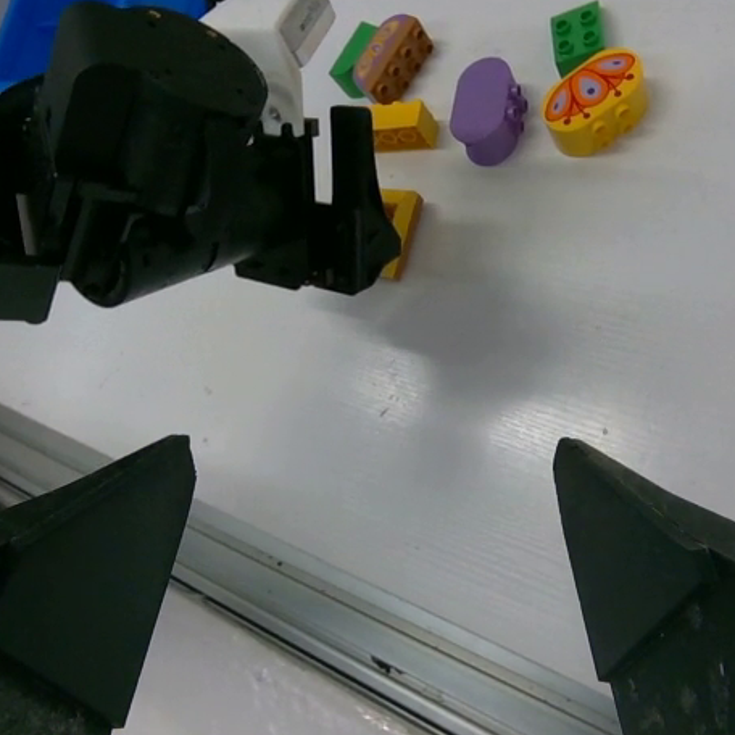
(1) Would a robot be mistaken if it reported that the brown lego at (398, 49) appears right of the yellow lego at (598, 102) in the camera image?
Solution: yes
(2) To correct an aim that landed on the brown lego at (398, 49) when the yellow lego at (598, 102) was the target, which way in the image should it move, left or right?
Solution: right
(3) Moving the blue bin at (21, 49) the least distance sideways to touch a side border, which border, right or left, would it touch?
Solution: left
